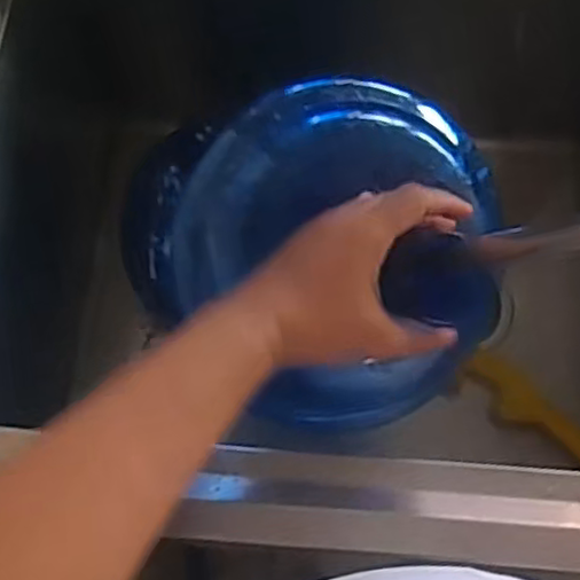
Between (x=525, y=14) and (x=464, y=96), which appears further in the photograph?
(x=464, y=96)

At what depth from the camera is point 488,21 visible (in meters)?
0.875

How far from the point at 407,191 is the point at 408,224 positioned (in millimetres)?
18

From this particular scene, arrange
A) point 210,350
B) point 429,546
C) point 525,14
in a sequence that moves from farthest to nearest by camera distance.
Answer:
1. point 525,14
2. point 429,546
3. point 210,350

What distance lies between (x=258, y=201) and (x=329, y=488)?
18.4 centimetres

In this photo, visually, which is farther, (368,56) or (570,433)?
(368,56)

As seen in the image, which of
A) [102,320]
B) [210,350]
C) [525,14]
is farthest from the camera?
[102,320]

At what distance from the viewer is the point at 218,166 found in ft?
1.675

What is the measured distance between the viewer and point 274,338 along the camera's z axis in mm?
394

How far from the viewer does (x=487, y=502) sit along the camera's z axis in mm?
481

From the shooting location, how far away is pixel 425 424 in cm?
89.5

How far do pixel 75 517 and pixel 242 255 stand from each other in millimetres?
235

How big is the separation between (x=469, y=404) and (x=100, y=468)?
631 mm

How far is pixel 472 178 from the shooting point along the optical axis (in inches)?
21.67

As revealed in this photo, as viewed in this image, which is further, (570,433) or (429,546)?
(570,433)

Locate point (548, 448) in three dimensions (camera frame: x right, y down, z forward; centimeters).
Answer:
(28.1, 17.0, 87.2)

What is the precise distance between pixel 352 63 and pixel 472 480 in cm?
62.0

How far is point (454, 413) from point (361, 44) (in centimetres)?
46.3

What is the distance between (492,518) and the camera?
18.86 inches

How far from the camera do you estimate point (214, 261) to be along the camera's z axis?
1.681 feet

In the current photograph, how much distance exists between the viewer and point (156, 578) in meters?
1.151

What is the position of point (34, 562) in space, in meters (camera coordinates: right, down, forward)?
(-0.096, 0.102, 0.297)

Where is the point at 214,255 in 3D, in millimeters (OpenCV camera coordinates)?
(-51, -24, 512)
